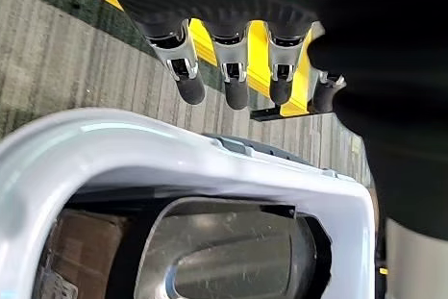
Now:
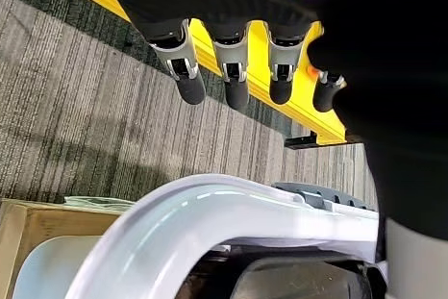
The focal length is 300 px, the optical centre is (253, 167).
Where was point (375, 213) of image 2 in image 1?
[309, 164]
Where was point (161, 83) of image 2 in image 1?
[115, 49]
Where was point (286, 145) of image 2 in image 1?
[251, 117]
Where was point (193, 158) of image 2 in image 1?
hidden
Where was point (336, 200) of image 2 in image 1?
[269, 152]
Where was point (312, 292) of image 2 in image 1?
[252, 239]
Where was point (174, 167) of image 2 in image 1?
hidden
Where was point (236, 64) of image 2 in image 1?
on the gripper
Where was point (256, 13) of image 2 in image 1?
on the gripper
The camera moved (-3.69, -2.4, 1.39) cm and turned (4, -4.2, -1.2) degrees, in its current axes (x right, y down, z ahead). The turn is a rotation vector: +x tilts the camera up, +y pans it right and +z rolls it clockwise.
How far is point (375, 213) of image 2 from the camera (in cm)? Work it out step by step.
Match in image 1: (309, 164)
Lens distortion: small
With the camera's turn undone = (309, 164) rotated by (-4, 4.2, 1.2) degrees = (332, 187)
Parallax in x = 332 − 375 = -43 px
Pixels from centre = 332 − 253 = 79 px
Depth = (focal length × move right − pixels from centre × move ahead) / parallax = (300 × (-3.69) − 79 × 1.39) / (-43) = (-1107 − 109.81) / (-43) = -1216.81 / (-43) = 28.3 cm
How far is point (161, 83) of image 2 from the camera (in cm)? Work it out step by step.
Match in image 1: (115, 49)
Lens distortion: small
With the camera's turn undone = (115, 49) rotated by (-4, 4.2, 1.2) degrees = (146, 73)
Parallax in x = 146 − 161 = -15 px
Pixels from centre = 146 − 253 = -107 px
Depth = (focal length × move right − pixels from centre × move ahead) / parallax = (300 × (-3.69) − (-107) × 1.39) / (-15) = (-1107 − (-148.73)) / (-15) = -958.27 / (-15) = 63.9 cm
